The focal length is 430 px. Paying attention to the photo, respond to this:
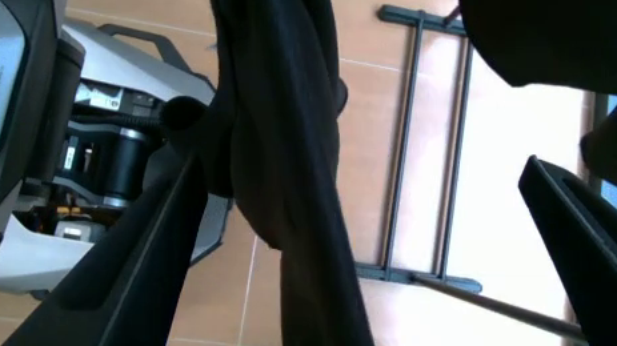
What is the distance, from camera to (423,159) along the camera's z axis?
1.154 metres

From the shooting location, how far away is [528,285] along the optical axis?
1.126 m

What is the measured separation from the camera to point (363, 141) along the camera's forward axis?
3.786 ft

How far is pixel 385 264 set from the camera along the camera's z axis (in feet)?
3.666

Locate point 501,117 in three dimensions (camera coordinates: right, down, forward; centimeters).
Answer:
(53.6, -15.4, 117.8)

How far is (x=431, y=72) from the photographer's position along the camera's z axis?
118.4 cm

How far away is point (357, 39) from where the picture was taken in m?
1.185

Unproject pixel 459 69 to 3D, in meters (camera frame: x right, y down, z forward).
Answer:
(0.417, -0.286, 1.189)

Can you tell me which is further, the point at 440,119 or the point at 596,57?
the point at 440,119

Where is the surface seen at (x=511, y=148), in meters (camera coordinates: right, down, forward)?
(0.560, -0.068, 1.168)

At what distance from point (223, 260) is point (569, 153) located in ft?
3.284

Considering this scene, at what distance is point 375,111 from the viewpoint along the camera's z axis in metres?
1.165

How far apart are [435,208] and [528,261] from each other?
29.9cm

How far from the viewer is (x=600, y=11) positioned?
0.405 meters

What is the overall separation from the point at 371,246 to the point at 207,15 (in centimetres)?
75.1

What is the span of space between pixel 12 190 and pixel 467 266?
104.1 cm

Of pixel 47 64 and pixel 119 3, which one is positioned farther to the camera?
pixel 119 3

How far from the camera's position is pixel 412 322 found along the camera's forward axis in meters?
1.106

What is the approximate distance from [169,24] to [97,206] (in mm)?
513

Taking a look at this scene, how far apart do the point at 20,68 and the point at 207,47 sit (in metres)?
0.852
